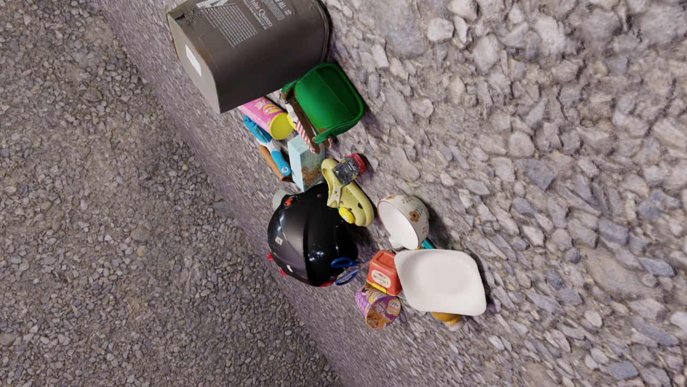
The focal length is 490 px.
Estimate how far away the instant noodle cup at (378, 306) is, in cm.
140.1
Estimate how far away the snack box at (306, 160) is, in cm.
121.3
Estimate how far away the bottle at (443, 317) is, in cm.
103.5
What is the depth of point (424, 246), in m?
1.084
